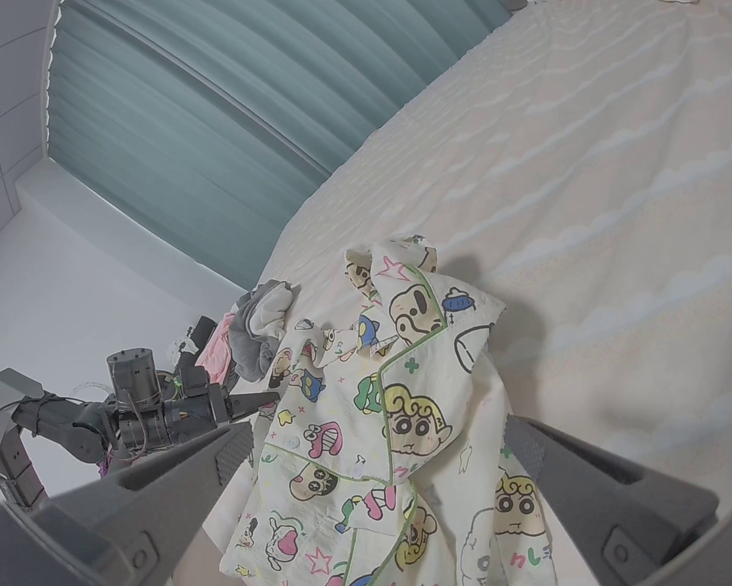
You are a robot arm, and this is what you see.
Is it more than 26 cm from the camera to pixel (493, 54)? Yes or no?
yes
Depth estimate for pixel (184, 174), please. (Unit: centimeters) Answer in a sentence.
The distance from the camera to pixel (184, 174) is 167.2 cm.
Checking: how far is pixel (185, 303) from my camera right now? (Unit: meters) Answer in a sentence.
Along the camera's viewing axis, pixel (185, 303) is 2.210 m out.
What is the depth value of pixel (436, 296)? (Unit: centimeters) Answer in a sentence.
Pixel (436, 296) has a depth from the camera of 16.0 cm.
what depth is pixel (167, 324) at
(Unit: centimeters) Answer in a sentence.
The estimated depth of pixel (167, 324) from the camera is 225.1 cm.
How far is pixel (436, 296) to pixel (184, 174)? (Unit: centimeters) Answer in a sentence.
Pixel (436, 296) and pixel (184, 174) sit about 223.1 cm from each other.
